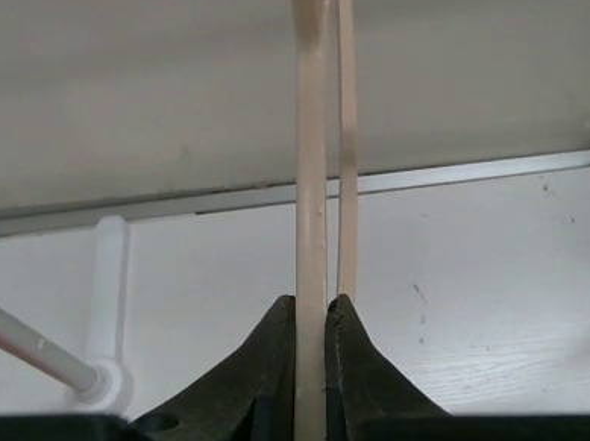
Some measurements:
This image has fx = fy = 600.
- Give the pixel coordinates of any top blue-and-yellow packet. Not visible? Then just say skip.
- skip
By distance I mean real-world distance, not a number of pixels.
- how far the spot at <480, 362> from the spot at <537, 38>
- ~0.301 metres
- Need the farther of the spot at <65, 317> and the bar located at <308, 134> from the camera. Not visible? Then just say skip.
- That's the spot at <65, 317>.
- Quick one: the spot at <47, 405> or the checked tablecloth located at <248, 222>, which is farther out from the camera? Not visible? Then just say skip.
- skip
